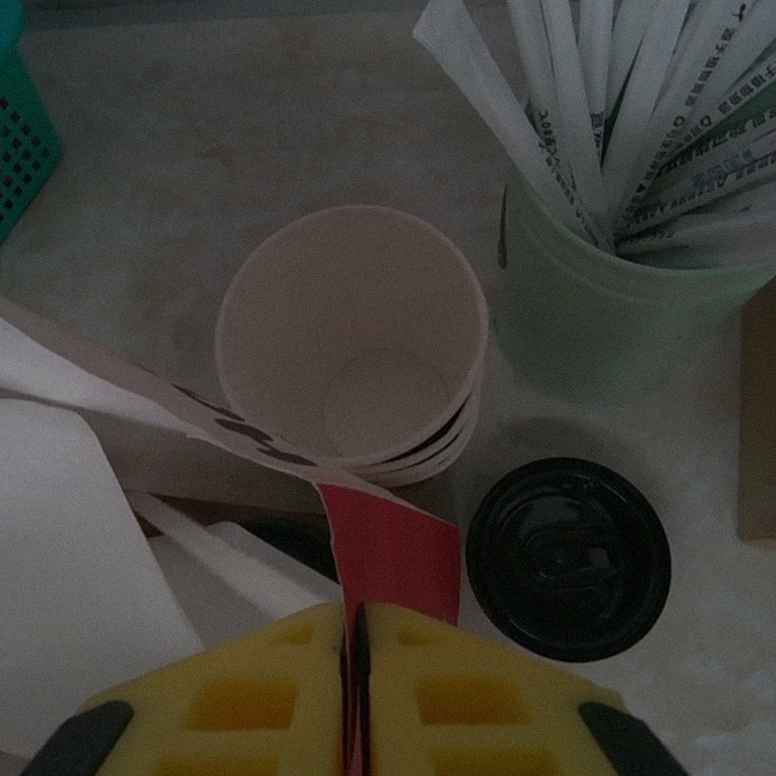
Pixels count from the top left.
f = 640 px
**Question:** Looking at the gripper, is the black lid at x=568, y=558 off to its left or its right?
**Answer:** Right

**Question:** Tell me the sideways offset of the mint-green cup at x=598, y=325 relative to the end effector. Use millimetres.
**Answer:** Right: 91 millimetres

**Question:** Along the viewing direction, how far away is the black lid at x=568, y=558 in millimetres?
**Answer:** 305 millimetres

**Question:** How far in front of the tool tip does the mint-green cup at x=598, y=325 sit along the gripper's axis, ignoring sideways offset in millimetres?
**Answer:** 154 millimetres

